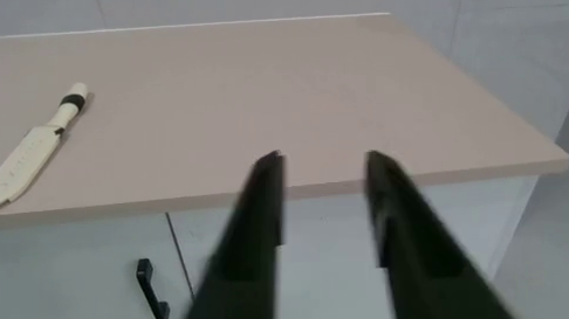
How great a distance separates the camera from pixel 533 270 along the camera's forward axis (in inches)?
43.30

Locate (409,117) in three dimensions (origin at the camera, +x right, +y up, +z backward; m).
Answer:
(0.145, 0.048, -0.439)

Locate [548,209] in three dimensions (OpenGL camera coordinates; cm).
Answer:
(91.6, -17.5, -127.3)

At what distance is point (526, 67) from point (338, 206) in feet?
3.057

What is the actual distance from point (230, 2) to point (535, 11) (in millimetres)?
767

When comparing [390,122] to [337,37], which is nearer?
[390,122]

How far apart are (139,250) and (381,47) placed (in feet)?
1.464

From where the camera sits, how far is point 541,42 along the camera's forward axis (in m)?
1.013

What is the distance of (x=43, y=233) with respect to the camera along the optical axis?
0.421 m

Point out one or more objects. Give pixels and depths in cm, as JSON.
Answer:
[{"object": "knife", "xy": [32, 154], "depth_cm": 40.0}]

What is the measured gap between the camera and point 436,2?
911mm

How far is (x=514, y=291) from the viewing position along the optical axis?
1.056 metres

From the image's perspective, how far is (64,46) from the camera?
2.047 feet

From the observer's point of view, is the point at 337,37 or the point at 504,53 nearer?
the point at 337,37

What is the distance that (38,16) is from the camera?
33.03 inches

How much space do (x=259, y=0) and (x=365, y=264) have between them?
0.623m

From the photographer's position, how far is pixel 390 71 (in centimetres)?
52.5

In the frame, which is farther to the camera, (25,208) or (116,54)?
(116,54)
